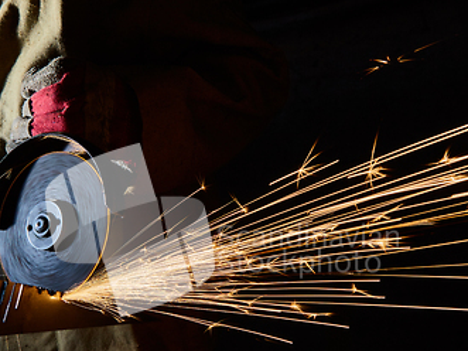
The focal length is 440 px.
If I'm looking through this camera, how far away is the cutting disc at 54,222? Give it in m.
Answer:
approximately 0.370 metres
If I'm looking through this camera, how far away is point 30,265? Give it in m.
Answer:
approximately 0.393 metres
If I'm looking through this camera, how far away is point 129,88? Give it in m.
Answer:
approximately 0.532 metres
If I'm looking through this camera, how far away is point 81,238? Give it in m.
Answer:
approximately 0.368 metres
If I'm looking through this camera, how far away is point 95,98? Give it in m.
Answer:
approximately 0.479 metres
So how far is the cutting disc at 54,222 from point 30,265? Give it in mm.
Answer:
approximately 54 millimetres
